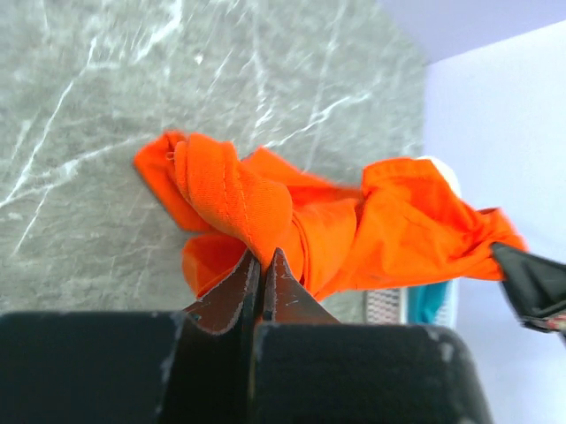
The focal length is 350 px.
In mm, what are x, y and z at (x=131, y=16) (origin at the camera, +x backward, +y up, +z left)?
(-333, 193, 146)

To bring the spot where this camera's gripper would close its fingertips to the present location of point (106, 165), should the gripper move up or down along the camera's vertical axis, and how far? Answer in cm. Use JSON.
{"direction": "up", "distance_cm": 6.2}

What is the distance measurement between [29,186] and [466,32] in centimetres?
84.4

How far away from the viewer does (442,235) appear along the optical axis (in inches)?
13.44

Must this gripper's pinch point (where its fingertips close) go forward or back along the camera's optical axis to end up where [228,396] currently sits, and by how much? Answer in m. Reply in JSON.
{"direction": "back", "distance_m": 0.087}

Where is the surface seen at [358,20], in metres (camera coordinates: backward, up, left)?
(-0.624, 0.352, -0.140)

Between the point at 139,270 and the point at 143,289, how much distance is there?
0.019 meters

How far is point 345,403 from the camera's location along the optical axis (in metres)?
0.029

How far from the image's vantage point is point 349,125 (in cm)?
59.7

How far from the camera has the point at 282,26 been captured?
1.582ft

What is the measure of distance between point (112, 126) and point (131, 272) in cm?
13.8

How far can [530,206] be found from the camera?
67.2 cm

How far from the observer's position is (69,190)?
0.963ft

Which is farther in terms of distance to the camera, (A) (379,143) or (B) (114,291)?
(A) (379,143)

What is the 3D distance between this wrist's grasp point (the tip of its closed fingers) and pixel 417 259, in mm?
222

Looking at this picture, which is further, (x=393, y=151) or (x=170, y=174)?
(x=393, y=151)

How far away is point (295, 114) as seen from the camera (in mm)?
498

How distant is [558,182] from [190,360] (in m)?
0.810

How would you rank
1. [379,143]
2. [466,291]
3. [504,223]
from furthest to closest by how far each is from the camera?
[466,291]
[379,143]
[504,223]

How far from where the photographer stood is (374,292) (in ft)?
1.986

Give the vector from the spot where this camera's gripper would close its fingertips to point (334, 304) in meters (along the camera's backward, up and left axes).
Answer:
(-0.407, -0.127, -0.091)

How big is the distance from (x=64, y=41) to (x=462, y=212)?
405 mm

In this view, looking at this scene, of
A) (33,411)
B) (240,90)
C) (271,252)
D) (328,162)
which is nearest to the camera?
(33,411)

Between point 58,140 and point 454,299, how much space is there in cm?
66.8

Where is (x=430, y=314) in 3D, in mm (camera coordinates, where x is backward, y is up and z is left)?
(-575, -168, -248)

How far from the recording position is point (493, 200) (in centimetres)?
72.0

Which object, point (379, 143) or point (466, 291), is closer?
point (379, 143)
